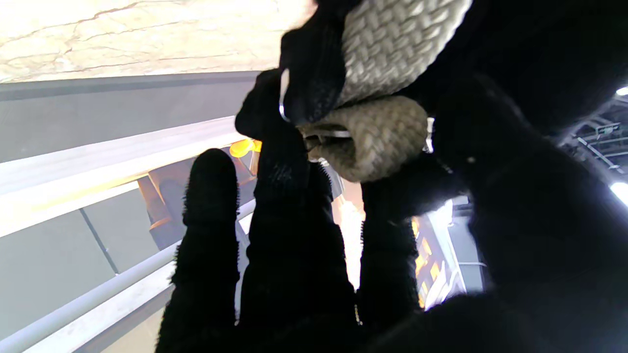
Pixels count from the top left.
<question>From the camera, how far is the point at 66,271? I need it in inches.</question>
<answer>10.8 inches, roughly.</answer>
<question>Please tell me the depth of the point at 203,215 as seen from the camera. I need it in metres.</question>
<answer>It's 0.104 metres away.</answer>
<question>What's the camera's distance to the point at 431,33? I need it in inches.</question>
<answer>2.8 inches from the camera.</answer>
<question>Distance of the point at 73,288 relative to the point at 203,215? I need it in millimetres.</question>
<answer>Best guess: 288 millimetres.</answer>
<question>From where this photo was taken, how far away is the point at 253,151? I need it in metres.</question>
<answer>Around 0.504 metres.</answer>
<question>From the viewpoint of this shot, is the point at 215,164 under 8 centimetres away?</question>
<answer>No</answer>
